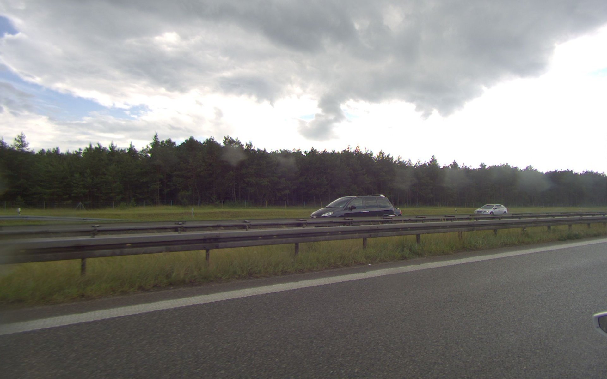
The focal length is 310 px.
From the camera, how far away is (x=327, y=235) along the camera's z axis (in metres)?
7.10

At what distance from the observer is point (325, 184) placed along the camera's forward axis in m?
58.6

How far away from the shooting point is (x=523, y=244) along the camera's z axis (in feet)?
30.9

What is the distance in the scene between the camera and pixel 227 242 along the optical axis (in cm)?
595

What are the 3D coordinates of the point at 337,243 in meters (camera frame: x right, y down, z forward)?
(0.87, 1.38, 8.51)

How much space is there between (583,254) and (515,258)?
257 centimetres

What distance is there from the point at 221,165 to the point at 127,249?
4913 cm

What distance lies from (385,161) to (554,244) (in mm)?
61537

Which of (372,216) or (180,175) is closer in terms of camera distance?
(372,216)

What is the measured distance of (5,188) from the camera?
4294cm

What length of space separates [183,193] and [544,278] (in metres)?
49.6

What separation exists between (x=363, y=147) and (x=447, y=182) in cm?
2625

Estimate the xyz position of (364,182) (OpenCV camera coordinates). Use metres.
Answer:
(12.04, -1.79, 64.13)

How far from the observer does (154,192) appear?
171ft

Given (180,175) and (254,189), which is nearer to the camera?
(180,175)

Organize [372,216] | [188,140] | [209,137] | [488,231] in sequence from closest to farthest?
1. [488,231]
2. [372,216]
3. [188,140]
4. [209,137]

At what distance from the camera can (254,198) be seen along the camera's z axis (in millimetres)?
63729

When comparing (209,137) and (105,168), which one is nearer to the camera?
(105,168)

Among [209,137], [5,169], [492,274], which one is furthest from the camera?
[209,137]

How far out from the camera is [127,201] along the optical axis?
44.2 meters

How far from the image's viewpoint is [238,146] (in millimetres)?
51390

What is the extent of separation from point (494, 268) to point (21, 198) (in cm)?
5287

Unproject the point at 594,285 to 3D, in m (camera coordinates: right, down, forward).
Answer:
(5.08, 1.58, 5.49)
